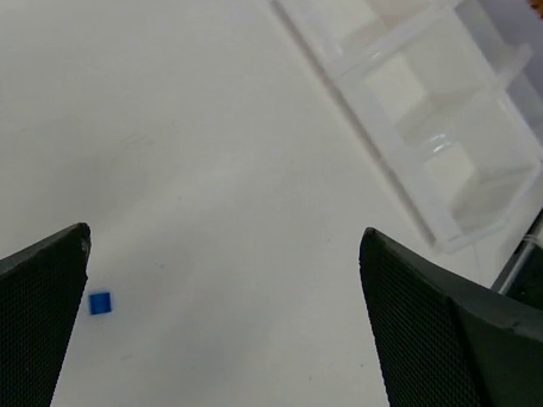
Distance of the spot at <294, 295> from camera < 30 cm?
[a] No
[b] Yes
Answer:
a
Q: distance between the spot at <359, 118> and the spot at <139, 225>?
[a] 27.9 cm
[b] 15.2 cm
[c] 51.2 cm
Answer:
a
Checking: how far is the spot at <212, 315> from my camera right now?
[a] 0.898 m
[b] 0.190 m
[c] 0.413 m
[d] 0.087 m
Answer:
c
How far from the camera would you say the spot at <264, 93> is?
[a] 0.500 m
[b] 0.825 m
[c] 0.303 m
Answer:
a
